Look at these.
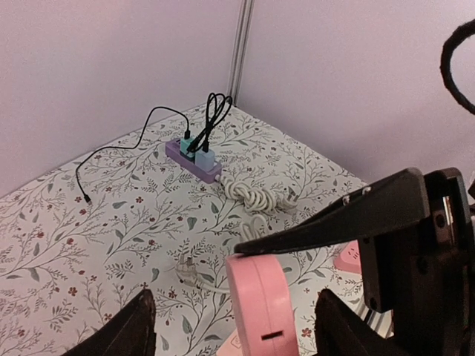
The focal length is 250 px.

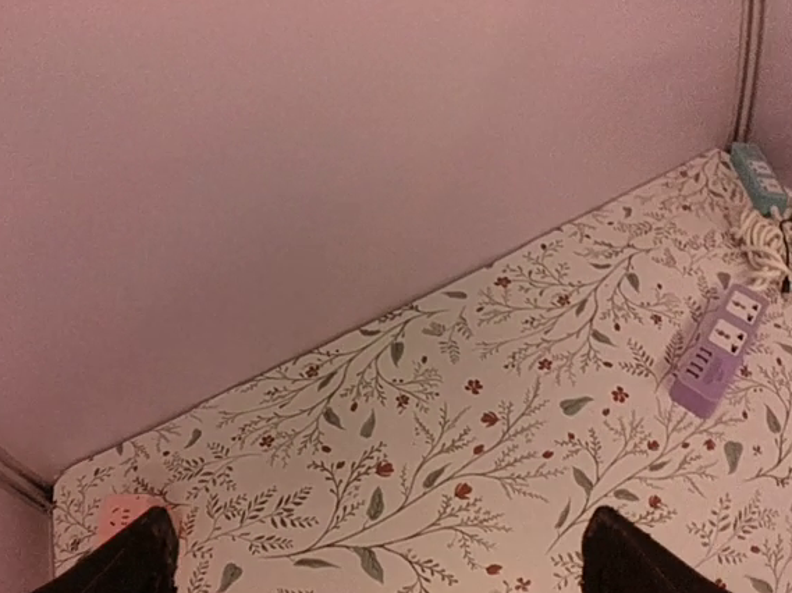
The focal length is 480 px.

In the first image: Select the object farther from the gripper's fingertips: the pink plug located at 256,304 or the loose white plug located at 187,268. The loose white plug
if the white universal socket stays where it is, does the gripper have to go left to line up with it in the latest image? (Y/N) N
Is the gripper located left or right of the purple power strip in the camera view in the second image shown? Left
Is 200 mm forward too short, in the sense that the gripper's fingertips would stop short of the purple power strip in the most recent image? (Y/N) Y
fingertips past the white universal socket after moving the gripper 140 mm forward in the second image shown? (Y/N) N
